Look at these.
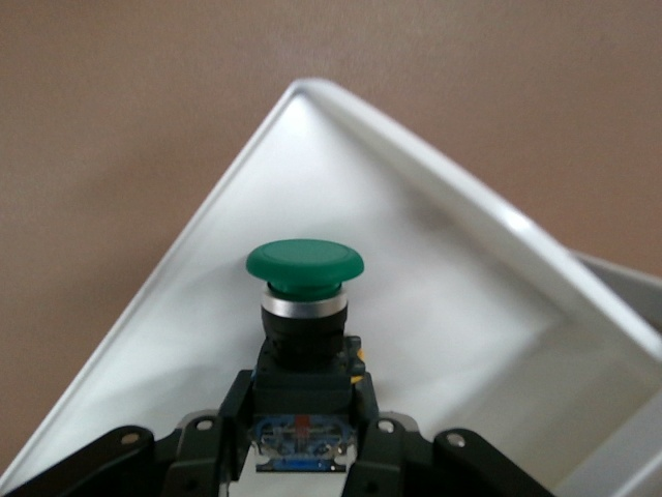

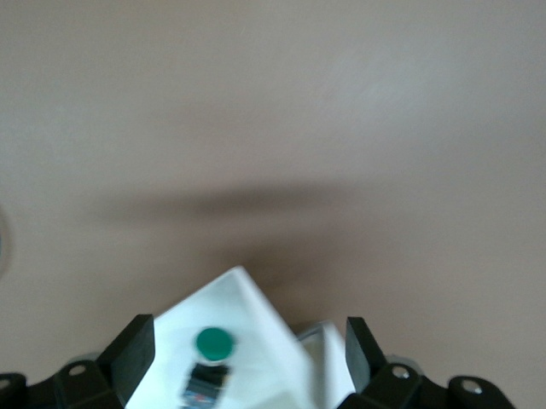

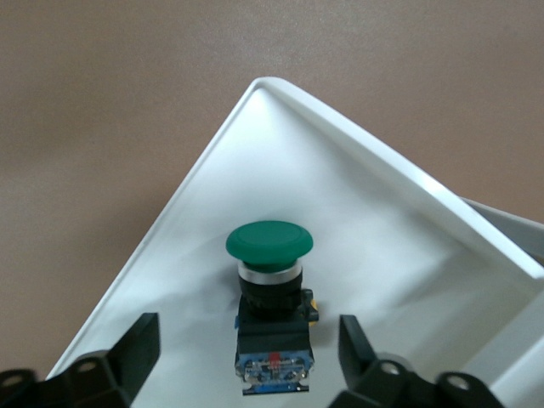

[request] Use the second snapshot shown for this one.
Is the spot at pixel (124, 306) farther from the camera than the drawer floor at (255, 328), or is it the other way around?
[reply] the spot at pixel (124, 306)
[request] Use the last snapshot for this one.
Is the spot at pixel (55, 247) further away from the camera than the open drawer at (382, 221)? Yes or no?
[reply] yes
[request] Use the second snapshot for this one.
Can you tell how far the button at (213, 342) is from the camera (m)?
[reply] 0.308 m
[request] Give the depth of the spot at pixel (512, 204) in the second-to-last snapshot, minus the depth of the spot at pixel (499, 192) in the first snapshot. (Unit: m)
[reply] 0.100 m
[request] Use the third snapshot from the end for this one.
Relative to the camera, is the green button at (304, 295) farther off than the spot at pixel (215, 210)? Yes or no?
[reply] no
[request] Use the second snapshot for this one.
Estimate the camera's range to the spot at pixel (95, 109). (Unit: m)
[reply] 0.375 m
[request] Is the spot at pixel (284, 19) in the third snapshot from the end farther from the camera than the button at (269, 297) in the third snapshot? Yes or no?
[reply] yes
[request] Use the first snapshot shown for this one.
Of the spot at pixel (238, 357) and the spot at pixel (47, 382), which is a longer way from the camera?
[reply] the spot at pixel (47, 382)
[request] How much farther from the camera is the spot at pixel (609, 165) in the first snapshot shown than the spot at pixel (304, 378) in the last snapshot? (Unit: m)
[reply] 0.083 m
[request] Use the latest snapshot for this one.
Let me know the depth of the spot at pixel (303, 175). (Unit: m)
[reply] 0.167 m
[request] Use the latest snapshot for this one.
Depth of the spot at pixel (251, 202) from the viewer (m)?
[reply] 0.170 m
